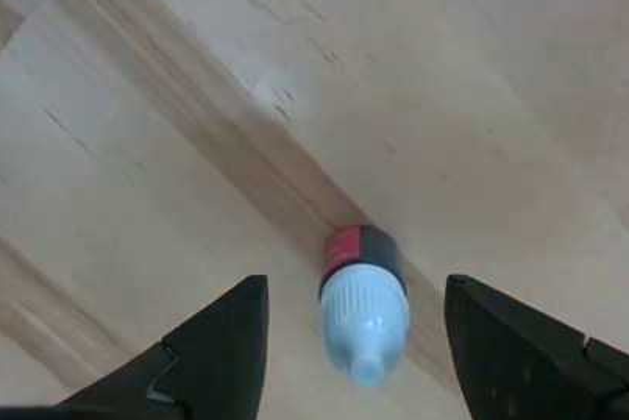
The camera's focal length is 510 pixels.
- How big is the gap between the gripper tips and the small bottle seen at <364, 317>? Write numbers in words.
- Two centimetres
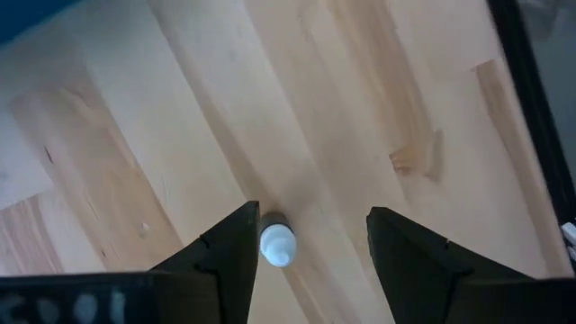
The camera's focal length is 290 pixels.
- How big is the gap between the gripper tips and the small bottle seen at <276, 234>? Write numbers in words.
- Four centimetres
